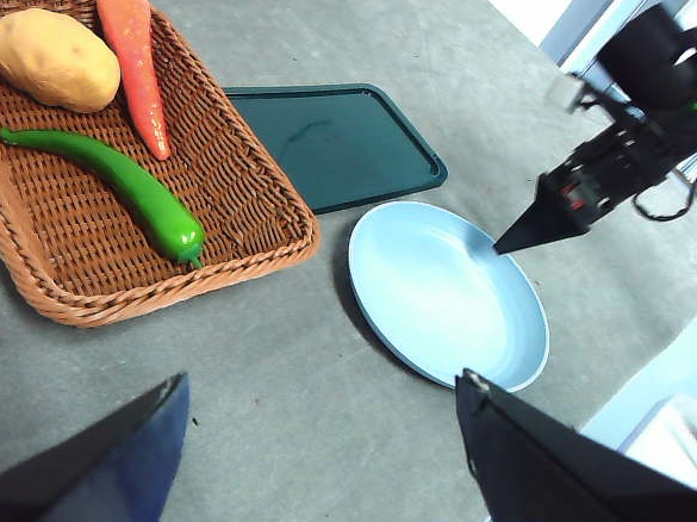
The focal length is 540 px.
Measured from the carrot, is the wicker basket near column 66, row 252 up or down in the camera frame?
down
Which is closer to the tips of the gripper's fingers, the potato or the pepper?
pepper
From the camera's perspective, does the wicker basket near column 66, row 252 sit right or left of the hand?
left
Would the gripper be moving away from the carrot if it shifted to the right?
yes
Will moving the gripper forward by 27cm overshoot the carrot at the fingertips?
no
